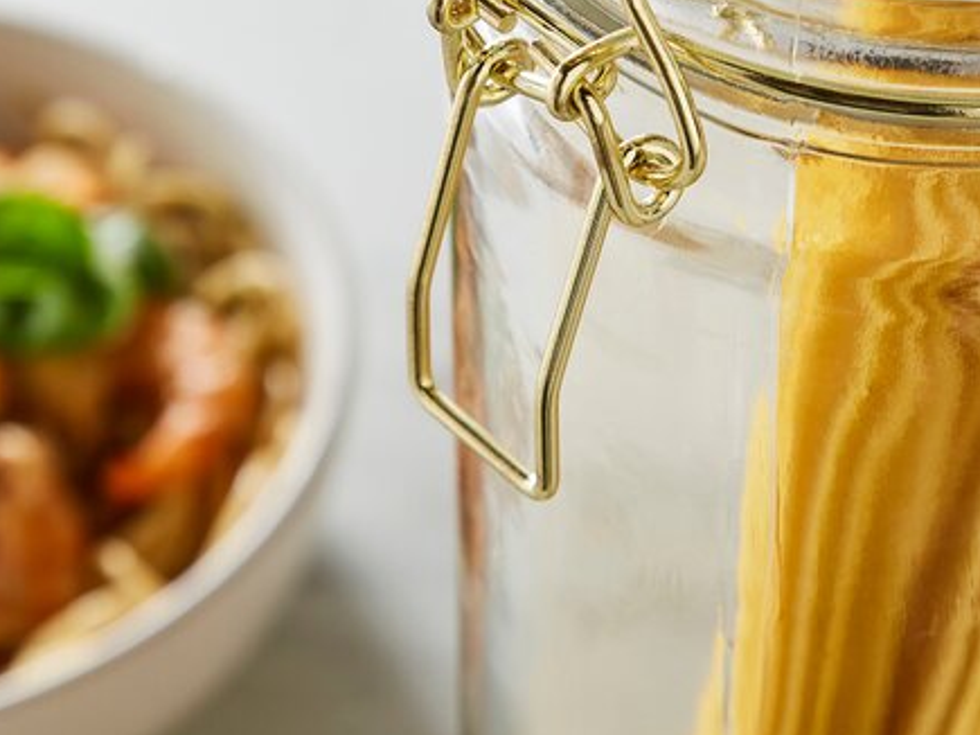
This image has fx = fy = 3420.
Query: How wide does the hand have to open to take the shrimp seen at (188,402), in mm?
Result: 20 mm.
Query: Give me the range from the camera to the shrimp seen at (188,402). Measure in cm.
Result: 56.0 cm.
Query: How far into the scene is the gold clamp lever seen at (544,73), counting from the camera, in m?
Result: 0.378 m.
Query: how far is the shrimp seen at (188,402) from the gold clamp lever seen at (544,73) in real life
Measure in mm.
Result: 198 mm.
